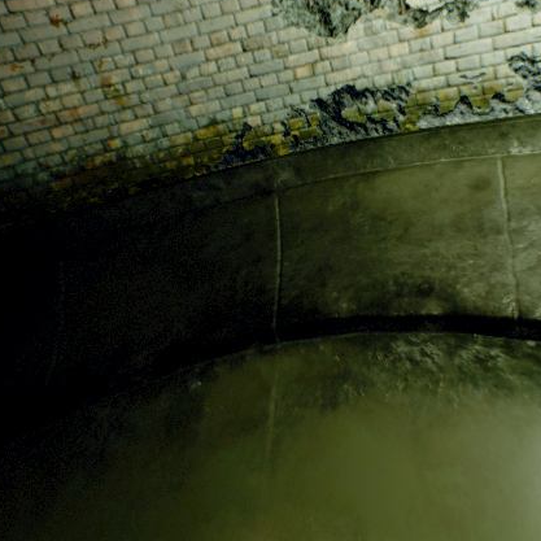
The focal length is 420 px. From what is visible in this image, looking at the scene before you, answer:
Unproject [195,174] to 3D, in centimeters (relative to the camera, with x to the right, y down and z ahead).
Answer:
(-61, -82, 350)

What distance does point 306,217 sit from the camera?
3.11 metres

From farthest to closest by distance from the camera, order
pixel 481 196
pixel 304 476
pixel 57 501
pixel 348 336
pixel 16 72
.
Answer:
pixel 16 72
pixel 481 196
pixel 348 336
pixel 57 501
pixel 304 476

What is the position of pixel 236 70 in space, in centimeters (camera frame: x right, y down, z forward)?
(-25, -156, 312)

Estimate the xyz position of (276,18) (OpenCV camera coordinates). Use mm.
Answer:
(55, -1859, 2891)

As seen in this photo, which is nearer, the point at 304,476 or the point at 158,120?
the point at 304,476

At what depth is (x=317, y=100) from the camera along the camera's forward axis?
313cm

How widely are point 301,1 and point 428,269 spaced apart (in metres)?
2.10

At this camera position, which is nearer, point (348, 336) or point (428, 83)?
point (348, 336)

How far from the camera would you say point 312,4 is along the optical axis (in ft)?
9.18

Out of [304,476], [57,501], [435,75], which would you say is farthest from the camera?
[435,75]

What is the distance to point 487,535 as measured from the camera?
127cm

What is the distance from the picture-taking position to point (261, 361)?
2304 mm

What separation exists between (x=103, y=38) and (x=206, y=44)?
725 mm

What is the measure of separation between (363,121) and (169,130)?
1552 mm

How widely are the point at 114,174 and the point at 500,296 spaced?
2906 millimetres

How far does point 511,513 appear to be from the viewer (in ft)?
4.26

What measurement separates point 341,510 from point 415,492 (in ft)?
0.85

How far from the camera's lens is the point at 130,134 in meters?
3.29

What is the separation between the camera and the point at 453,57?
2636 millimetres

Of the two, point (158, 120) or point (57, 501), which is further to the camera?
point (158, 120)

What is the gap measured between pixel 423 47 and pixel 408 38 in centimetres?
13

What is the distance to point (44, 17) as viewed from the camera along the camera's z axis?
287cm
